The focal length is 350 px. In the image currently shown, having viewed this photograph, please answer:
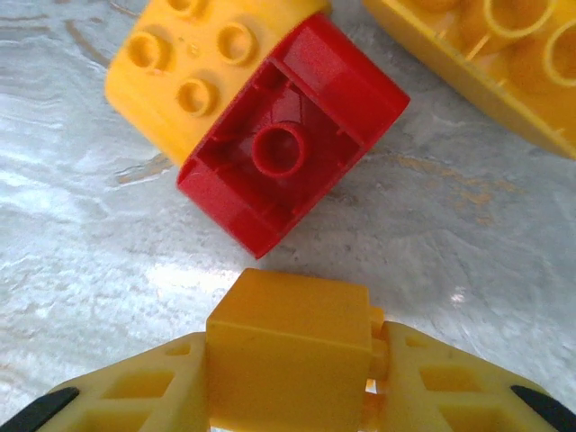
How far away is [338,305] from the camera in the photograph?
9.2cm

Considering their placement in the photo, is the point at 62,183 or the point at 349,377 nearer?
the point at 349,377

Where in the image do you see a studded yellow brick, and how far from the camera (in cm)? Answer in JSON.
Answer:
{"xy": [189, 68], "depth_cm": 8.7}

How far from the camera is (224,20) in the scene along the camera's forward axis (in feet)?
0.272

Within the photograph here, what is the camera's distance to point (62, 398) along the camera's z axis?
0.060 meters

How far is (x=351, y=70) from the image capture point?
0.081 meters

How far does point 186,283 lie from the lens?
0.410ft

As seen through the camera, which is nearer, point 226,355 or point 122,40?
point 226,355

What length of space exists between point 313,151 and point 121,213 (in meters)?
0.074

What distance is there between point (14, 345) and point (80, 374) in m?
0.031

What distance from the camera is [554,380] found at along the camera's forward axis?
11.1 cm

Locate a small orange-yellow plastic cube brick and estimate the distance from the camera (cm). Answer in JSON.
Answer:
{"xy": [288, 328], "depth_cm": 7.9}

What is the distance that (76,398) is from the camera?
61 mm

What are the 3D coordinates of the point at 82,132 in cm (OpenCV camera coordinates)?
(-6.9, -2.8, 11.7)

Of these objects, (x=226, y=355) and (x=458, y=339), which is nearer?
(x=226, y=355)

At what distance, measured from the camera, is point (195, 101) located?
0.089 m

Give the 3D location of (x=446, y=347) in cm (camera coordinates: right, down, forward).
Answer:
(3.5, 2.9, 7.8)

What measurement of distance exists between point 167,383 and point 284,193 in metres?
0.052

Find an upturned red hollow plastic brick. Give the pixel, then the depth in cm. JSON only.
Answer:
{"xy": [292, 153], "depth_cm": 9.0}

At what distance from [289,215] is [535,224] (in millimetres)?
72
